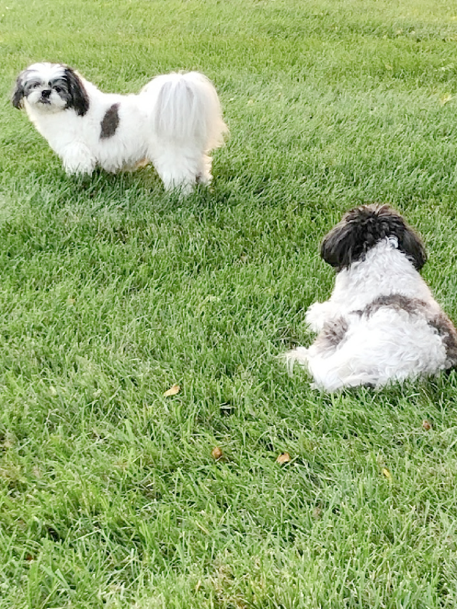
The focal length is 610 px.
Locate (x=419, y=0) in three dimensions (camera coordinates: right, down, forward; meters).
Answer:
(4.02, -6.41, 12.78)

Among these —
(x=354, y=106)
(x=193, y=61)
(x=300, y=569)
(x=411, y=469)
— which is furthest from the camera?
(x=193, y=61)

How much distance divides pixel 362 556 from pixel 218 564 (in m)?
0.49

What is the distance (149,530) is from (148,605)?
1.00ft

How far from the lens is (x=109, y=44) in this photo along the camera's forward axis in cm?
946

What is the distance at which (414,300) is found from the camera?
9.41 ft

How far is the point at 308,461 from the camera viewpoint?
2502mm

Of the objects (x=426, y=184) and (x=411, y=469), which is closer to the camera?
(x=411, y=469)

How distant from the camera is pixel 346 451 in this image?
251cm

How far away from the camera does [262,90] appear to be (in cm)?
725

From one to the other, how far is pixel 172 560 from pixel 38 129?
4.18m

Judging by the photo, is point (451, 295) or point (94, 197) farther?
point (94, 197)

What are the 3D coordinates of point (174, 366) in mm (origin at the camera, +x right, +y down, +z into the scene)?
(-276, 312, 3080)

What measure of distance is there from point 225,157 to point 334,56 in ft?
13.4

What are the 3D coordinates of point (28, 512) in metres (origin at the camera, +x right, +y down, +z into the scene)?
(-0.76, 0.79, 2.31)

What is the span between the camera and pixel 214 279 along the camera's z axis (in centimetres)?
378

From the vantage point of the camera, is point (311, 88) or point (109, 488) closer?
point (109, 488)

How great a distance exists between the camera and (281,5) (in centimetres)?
1170

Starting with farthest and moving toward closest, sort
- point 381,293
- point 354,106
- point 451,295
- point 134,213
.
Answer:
1. point 354,106
2. point 134,213
3. point 451,295
4. point 381,293

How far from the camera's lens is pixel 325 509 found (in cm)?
228

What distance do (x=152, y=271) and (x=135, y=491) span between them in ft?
5.89

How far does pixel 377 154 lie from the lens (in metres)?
5.49

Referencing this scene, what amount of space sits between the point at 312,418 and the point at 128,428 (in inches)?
32.1
